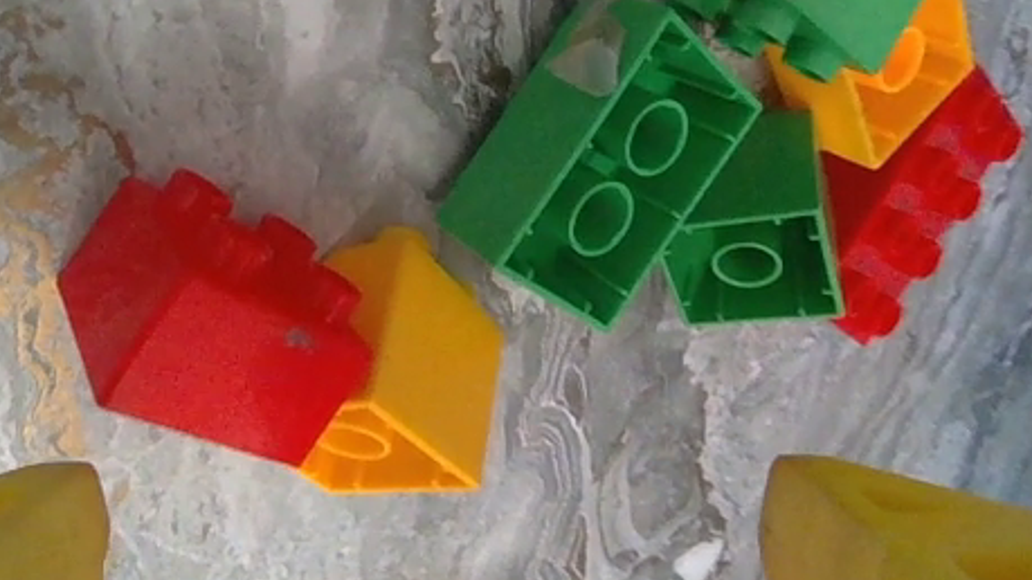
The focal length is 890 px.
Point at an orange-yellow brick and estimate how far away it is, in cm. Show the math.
Pixel: (866, 115)
Edges: (811, 113), (967, 38)
Size in pixels = sqrt((967 - 811)^2 + (113 - 38)^2) = 173 px
True size: about 3.4 cm
Depth = focal length * true size / size in pixels = 890 * 3.4 / 173 = 17.5 cm
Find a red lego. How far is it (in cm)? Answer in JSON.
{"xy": [207, 320], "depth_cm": 10.5}
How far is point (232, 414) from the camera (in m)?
0.11
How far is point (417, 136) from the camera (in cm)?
14.8
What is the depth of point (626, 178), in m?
0.16
